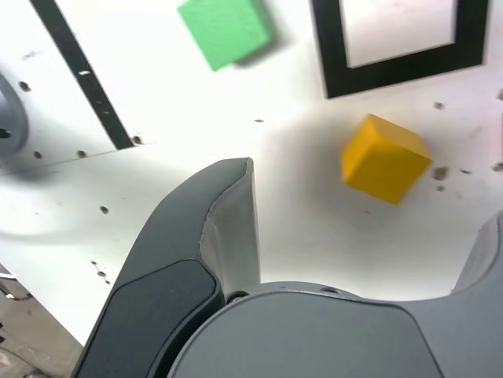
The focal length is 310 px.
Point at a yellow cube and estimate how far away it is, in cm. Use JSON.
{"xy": [385, 157], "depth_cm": 19.6}
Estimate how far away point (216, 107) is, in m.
0.240
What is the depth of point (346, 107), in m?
0.223
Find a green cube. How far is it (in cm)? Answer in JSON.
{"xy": [229, 29], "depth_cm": 17.0}
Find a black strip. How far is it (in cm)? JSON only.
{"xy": [49, 13], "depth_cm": 22.2}
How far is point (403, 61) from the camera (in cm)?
19.9
